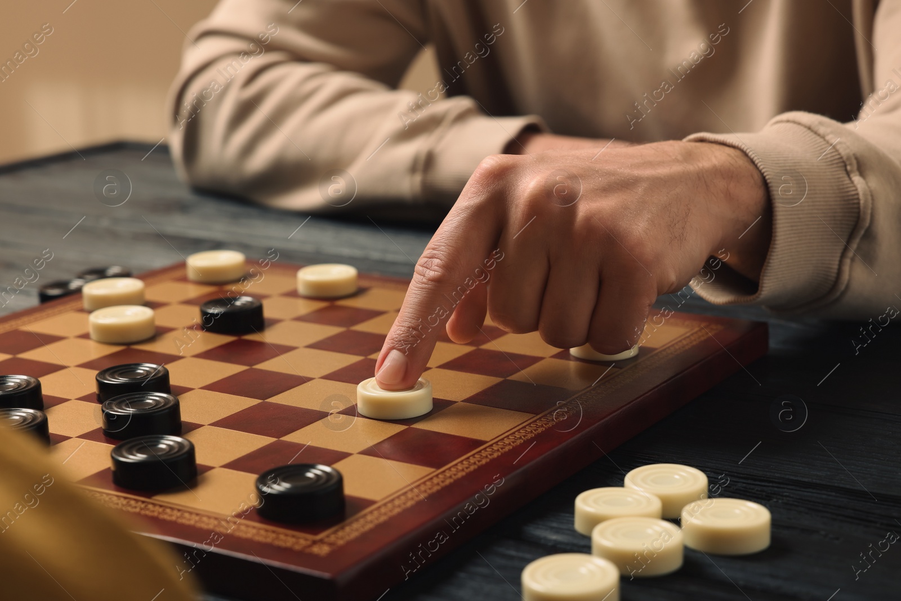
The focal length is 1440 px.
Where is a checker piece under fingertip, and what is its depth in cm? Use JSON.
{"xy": [394, 400], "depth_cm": 50.5}
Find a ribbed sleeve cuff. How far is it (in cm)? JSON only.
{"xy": [797, 216], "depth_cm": 59.4}
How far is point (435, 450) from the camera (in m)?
0.480
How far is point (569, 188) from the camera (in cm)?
54.1
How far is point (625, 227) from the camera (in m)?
0.535
